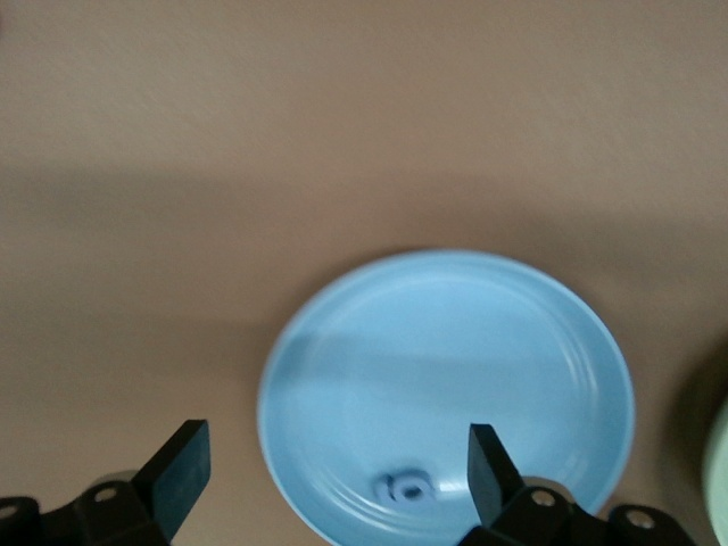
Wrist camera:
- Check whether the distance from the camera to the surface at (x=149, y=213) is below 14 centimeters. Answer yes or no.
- No
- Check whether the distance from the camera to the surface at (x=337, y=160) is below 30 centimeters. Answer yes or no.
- Yes
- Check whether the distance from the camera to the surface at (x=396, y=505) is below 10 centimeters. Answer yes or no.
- No
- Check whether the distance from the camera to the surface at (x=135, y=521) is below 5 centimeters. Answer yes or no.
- No
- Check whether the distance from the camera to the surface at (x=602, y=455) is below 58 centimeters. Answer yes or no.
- Yes
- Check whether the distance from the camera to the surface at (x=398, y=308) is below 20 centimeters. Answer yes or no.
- No
